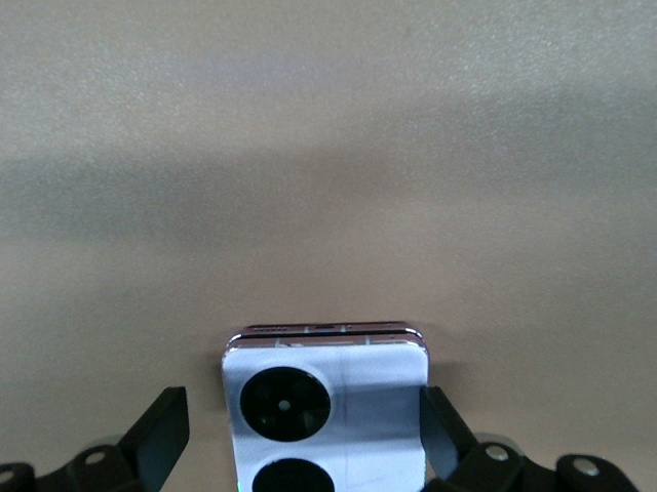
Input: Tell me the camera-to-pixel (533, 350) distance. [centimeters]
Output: 14.8 cm from the camera.
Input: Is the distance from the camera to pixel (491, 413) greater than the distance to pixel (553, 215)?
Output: yep
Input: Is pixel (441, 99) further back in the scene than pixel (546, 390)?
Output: nope
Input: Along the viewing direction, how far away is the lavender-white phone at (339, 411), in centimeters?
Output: Depth: 14.1 cm.
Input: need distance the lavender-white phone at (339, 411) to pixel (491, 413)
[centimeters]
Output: Close to 6.3 cm.
